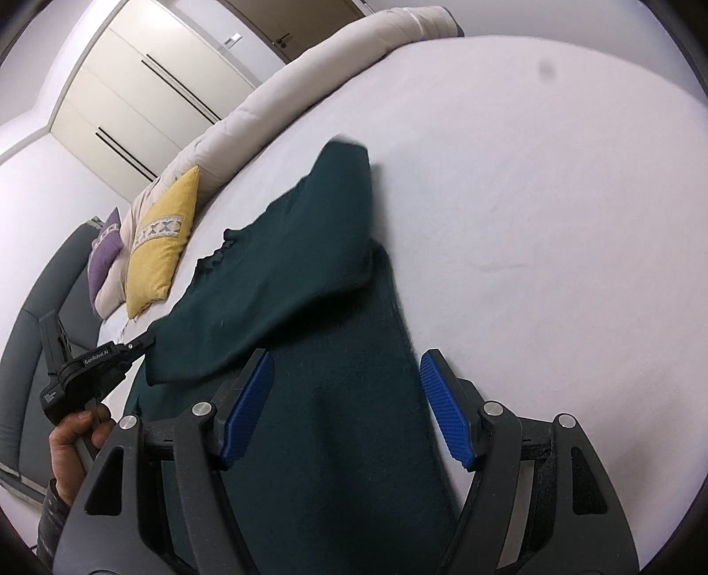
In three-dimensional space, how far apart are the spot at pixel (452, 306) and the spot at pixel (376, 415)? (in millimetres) 76 mm
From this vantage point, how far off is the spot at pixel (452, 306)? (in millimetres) 154 mm
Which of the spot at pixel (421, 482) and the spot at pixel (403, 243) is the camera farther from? the spot at pixel (403, 243)
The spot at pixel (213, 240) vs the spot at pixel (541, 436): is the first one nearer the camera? no
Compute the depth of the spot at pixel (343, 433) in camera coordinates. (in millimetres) 145 mm
